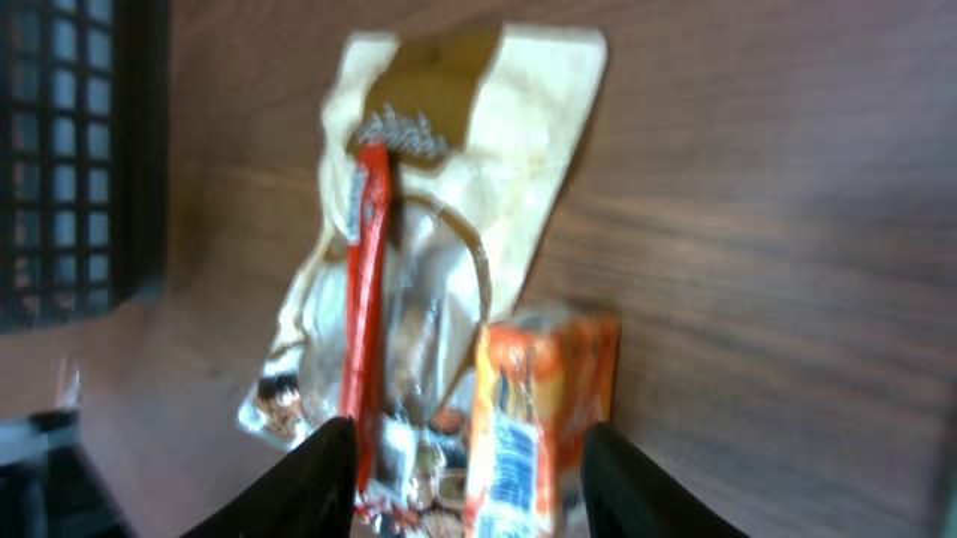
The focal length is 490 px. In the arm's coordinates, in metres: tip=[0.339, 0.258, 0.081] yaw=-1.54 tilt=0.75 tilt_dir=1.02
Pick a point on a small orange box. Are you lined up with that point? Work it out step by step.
Small orange box: at (546, 351)
Going straight down, the gripper lands at: (639, 359)
Offset right in the image ≈ -0.009 m
Offset up in the image ≈ 0.009 m
Image right, in the arm's axes = (cos(yaw), sin(yaw)) = (cos(-1.54), sin(-1.54)) = (0.031, -1.000)
Image up, in the arm's axes = (-sin(yaw), cos(yaw)) = (1.000, 0.031)
Move = offset right · image right + offset up · image up = -0.009 · (0.031, -1.000) + 0.009 · (1.000, 0.031) = (0.009, 0.009) m
New position = tip + move = (0.339, 0.258) + (0.009, 0.009) = (0.348, 0.267) m
Distance to move = √(0.009² + 0.009²) = 0.013 m
Lined up (within 0.02 m)? 0.013 < 0.02, so yes
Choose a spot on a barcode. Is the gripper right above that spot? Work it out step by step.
Barcode: at (353, 232)
Going straight down, the gripper lands at: (639, 359)
Offset right in the image ≈ -0.110 m
Offset up in the image ≈ 0.044 m
Image right, in the arm's axes = (cos(yaw), sin(yaw)) = (cos(-1.54), sin(-1.54)) = (0.031, -1.000)
Image up, in the arm's axes = (-sin(yaw), cos(yaw)) = (1.000, 0.031)
Move = offset right · image right + offset up · image up = -0.110 · (0.031, -1.000) + 0.044 · (1.000, 0.031) = (0.041, 0.111) m
New position = tip + move = (0.339, 0.258) + (0.041, 0.111) = (0.380, 0.369) m
Distance to move = √(0.041² + 0.111²) = 0.118 m
Lined up (within 0.02 m)? 0.118 ≥ 0.02, so no
